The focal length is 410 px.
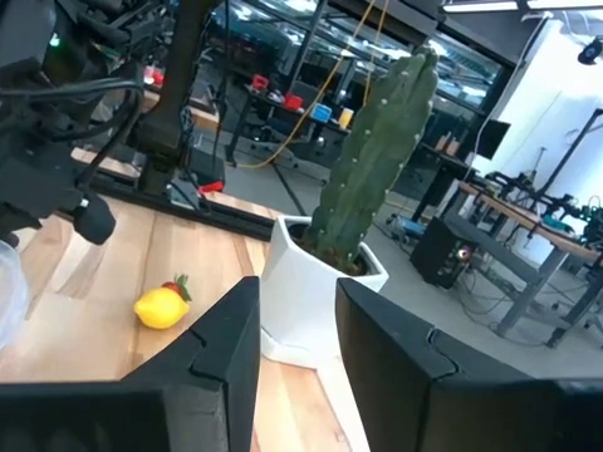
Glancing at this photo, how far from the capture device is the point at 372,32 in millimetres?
4298

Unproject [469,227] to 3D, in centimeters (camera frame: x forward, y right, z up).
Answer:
(365.5, 143.7, -1.7)

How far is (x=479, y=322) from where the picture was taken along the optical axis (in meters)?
3.268

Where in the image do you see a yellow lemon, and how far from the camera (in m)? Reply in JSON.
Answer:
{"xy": [161, 306], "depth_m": 0.419}

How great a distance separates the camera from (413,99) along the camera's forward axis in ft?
1.273

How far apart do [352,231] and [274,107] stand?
4131 millimetres

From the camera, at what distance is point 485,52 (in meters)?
4.953

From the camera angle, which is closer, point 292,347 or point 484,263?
point 292,347

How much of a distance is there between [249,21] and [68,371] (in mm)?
4476

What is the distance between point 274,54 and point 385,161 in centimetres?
426.6

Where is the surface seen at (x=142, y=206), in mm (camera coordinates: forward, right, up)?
(681, -272, 33)

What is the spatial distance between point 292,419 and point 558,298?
388.5 cm

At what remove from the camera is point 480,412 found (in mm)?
53

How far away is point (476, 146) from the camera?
14.179ft

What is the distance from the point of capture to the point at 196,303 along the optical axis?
1.673 ft

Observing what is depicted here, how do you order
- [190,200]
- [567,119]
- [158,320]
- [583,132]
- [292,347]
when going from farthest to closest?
[567,119], [583,132], [190,200], [292,347], [158,320]

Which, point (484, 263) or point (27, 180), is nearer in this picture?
point (27, 180)

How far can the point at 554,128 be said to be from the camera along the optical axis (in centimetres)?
473.6
